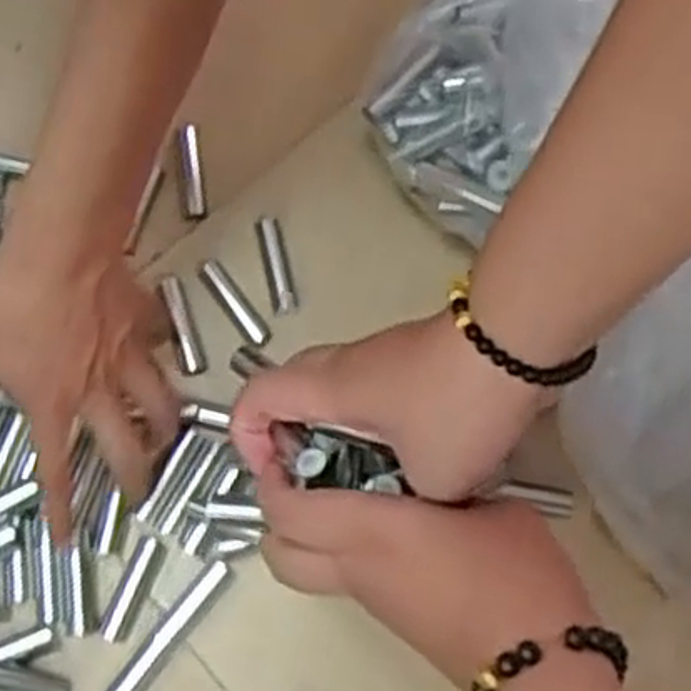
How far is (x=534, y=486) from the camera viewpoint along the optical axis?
578mm

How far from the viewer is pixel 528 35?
0.519 m

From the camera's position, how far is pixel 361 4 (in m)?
0.701

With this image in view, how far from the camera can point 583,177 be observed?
0.375 m

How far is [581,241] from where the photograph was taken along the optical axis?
15.04 inches

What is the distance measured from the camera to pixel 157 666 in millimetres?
549

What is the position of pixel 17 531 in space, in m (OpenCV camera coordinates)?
(-0.156, 0.088, 0.543)

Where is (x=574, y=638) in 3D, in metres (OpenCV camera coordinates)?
(0.075, 0.095, 0.393)

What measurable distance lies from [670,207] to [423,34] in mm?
226

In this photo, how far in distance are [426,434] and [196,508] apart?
0.529 feet

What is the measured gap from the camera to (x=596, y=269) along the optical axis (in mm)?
384

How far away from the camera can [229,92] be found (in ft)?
2.294

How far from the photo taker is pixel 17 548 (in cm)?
54.4

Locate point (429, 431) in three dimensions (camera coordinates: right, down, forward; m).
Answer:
(0.031, 0.032, 0.438)

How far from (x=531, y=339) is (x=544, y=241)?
34 millimetres

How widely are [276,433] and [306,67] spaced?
0.310 metres

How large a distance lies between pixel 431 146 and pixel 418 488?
186 millimetres

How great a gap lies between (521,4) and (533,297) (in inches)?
7.39
